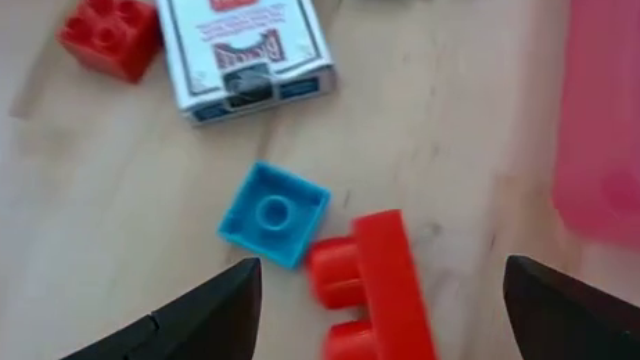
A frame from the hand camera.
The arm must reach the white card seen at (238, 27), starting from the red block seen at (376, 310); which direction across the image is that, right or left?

left

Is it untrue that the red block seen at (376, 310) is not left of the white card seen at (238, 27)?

no

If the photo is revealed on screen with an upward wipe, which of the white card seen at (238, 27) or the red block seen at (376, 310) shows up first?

the red block

